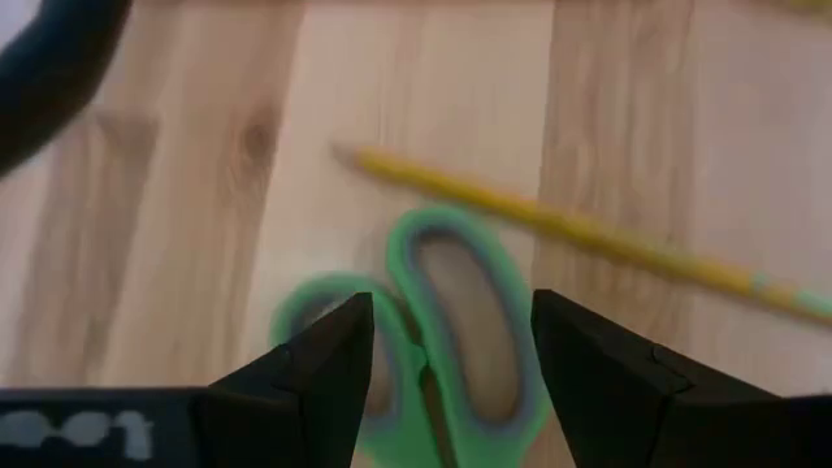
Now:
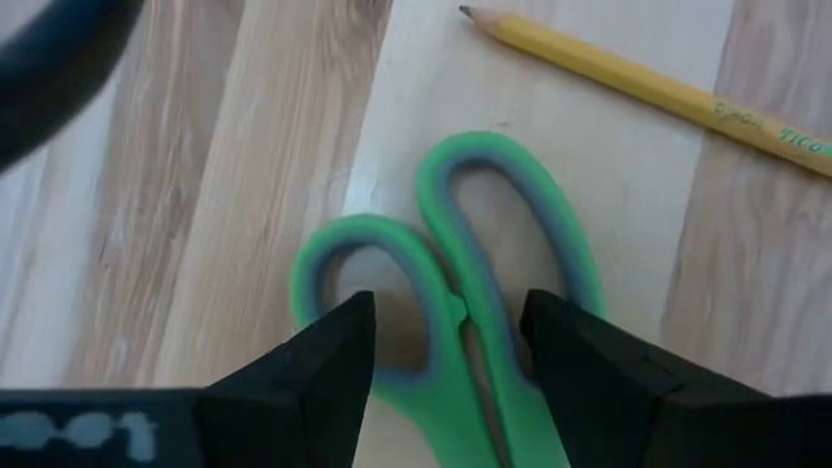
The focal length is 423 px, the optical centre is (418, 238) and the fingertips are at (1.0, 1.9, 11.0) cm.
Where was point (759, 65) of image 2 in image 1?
[570, 175]
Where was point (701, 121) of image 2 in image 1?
[531, 222]
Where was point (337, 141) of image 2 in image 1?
[238, 254]
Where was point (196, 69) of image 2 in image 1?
[111, 207]
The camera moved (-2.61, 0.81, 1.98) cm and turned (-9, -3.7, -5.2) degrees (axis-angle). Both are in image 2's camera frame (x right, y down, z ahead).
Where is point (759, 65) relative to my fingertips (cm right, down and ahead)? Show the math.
In image 1: (570, 175)
Lens distortion: small
With the camera's turn undone = (570, 175) rotated by (9, 3.7, 5.2) degrees = (616, 119)
Disparity in x = 616 - 759 = -143 px
Pixels from centre = 616 - 418 = 198 px
Depth = (focal length * move right - pixels from centre * move ahead) / disparity = (423 * (-2.61) - 198 * 1.98) / (-143) = (-1104.03 - 392.04) / (-143) = -1496.07 / (-143) = 10.5 cm
Right of the camera = (x - centre x) * depth / focal length = (759 - 418) * 10.5 / 423 = 8.5 cm
Down from the camera = (y - centre y) * depth / focal length = (65 - 238) * 10.5 / 423 = -4.3 cm
Offset = (right, down, depth) - fingertips = (8.5, -4.3, 10.5) - (1.0, 1.9, 11.0) = (7.5, -6.2, -0.5) cm
Between the fingers? no
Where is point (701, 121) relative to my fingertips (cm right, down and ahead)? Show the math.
In image 1: (531, 222)
Lens distortion: small
With the camera's turn undone = (531, 222) rotated by (9, 3.7, 5.2) degrees = (567, 166)
Disparity in x = 567 - 701 = -134 px
Pixels from centre = 567 - 418 = 149 px
Depth = (focal length * move right - pixels from centre * move ahead) / disparity = (423 * (-2.61) - 149 * 1.98) / (-134) = (-1104.03 - 295.02) / (-134) = -1399.05 / (-134) = 10.4 cm
Right of the camera = (x - centre x) * depth / focal length = (701 - 418) * 10.4 / 423 = 7.0 cm
Down from the camera = (y - centre y) * depth / focal length = (121 - 238) * 10.4 / 423 = -2.9 cm
Offset = (right, down, depth) - fingertips = (7.0, -2.9, 10.4) - (1.0, 1.9, 11.0) = (6.0, -4.8, -0.6) cm
Between the fingers? no
